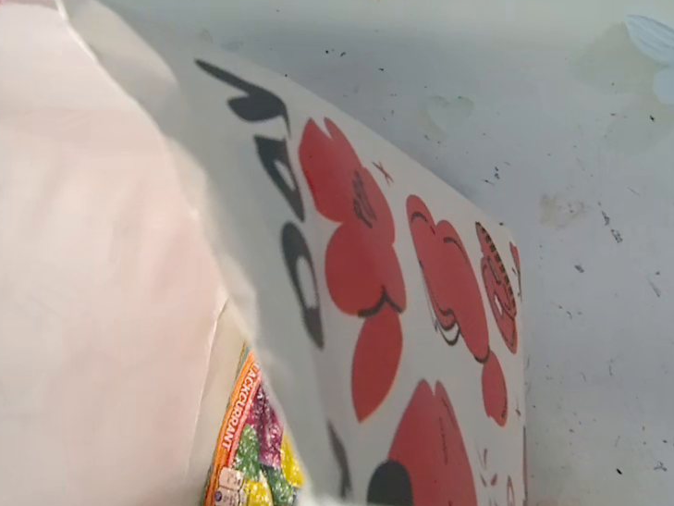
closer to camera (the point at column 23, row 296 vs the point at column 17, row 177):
the point at column 17, row 177
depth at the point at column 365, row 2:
49.2 centimeters
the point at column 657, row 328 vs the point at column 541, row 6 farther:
the point at column 541, row 6
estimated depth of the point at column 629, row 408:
34.0 centimeters
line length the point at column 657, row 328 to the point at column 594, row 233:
6.2 centimeters
